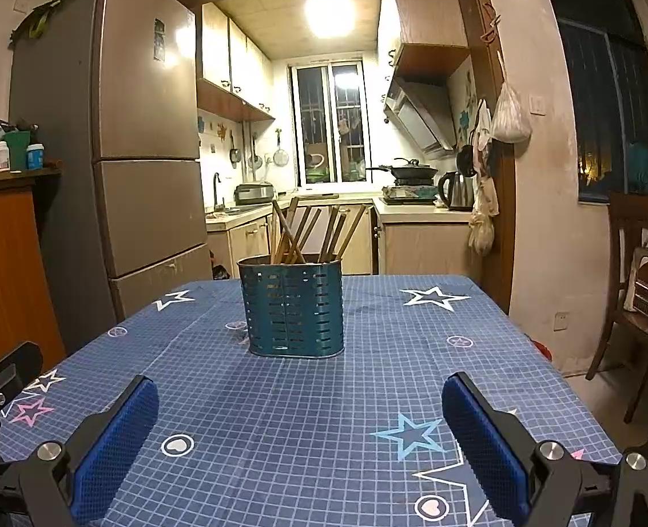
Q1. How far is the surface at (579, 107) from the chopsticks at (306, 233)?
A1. 1.580 metres

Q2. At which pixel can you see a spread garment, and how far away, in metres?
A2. Not in frame

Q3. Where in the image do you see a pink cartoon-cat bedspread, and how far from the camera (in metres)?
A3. No pink cartoon-cat bedspread in this image

